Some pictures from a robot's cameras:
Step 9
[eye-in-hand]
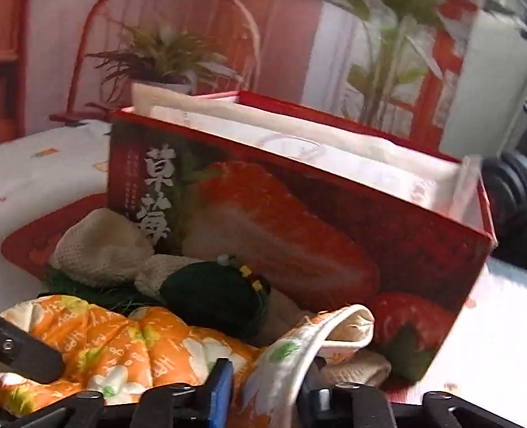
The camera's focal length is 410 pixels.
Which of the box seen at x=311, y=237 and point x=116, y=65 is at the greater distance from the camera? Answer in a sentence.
The more distant is point x=116, y=65.
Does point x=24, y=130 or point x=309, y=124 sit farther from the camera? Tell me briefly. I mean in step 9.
Probably point x=24, y=130.
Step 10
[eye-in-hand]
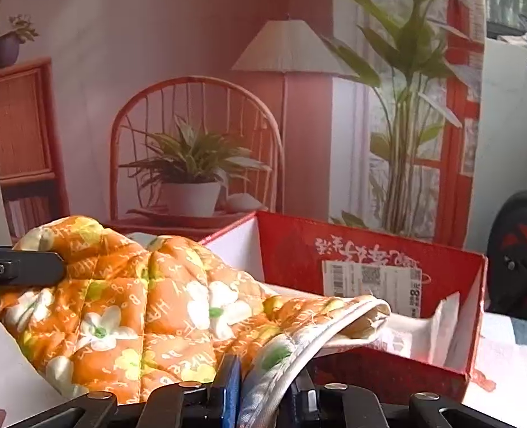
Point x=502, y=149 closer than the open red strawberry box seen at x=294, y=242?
no
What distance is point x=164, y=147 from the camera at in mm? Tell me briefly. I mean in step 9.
About 316 mm.
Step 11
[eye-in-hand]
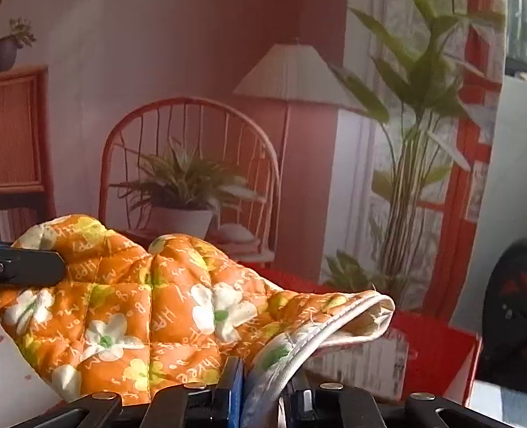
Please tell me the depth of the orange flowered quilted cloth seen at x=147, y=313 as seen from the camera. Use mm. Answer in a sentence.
It's roughly 190 mm from the lens.
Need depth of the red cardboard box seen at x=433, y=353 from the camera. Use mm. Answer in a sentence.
That's 405 mm.
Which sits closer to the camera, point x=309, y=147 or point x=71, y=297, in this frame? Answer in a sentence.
Pretty sure it's point x=71, y=297.
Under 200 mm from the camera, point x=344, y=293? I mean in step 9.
no
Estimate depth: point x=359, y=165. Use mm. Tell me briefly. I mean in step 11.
Roughly 915 mm.
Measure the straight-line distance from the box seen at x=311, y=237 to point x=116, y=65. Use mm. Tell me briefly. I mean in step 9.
About 778 mm apart.
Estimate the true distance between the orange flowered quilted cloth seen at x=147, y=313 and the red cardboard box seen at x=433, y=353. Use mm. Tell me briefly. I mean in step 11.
approx 336 mm
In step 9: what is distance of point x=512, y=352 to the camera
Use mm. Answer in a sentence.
I'd say 341 mm.
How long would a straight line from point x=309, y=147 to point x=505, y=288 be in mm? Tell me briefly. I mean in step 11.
780 mm
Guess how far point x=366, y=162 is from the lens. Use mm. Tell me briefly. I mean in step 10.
Depth: 984 mm.
